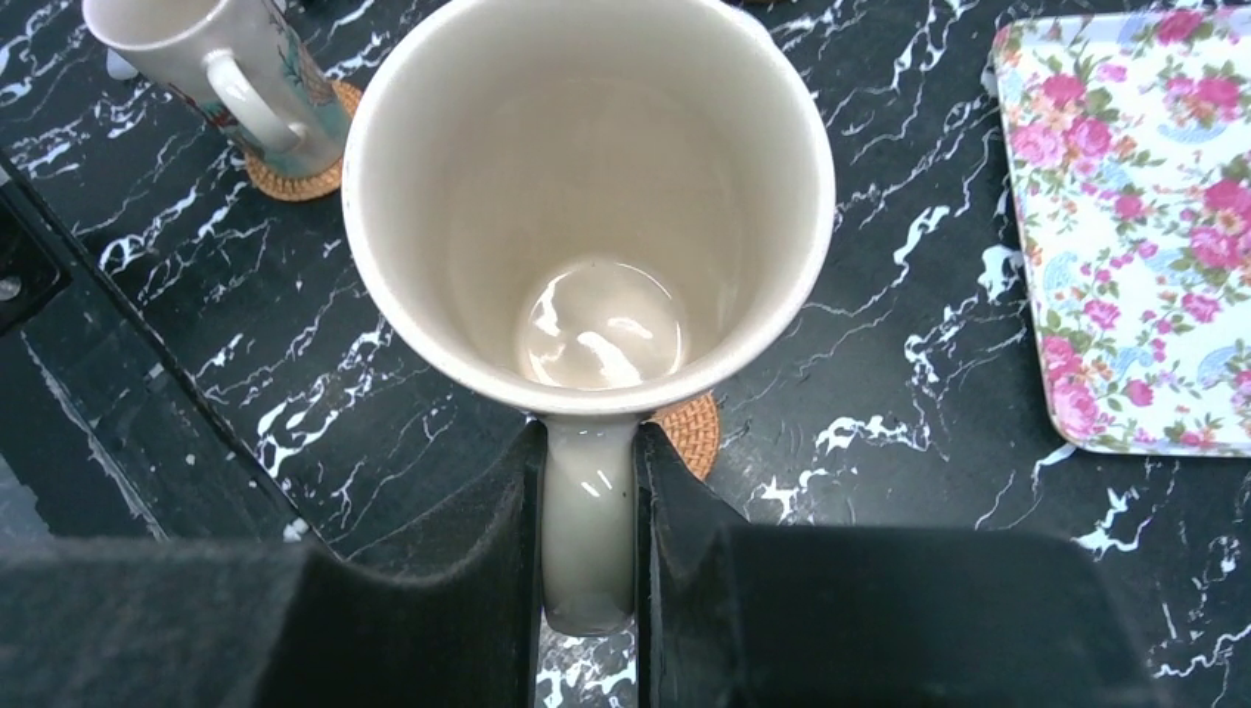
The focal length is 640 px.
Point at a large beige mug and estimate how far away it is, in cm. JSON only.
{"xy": [587, 165], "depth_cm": 15.9}
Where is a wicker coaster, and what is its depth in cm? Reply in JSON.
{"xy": [292, 191], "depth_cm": 47.2}
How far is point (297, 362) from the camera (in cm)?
43.5
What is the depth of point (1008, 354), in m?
0.381
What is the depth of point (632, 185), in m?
0.162
